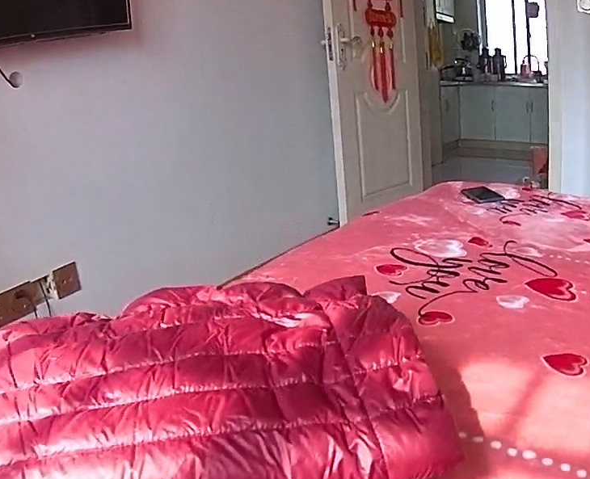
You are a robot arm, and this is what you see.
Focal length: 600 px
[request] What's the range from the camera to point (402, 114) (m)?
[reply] 2.951m
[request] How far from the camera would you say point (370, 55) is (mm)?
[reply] 2682mm
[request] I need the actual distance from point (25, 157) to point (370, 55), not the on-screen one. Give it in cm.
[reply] 170.6cm
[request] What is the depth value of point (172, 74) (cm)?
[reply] 187.0cm
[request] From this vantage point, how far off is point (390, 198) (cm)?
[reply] 294.0cm
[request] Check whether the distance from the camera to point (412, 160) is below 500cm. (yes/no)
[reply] Yes
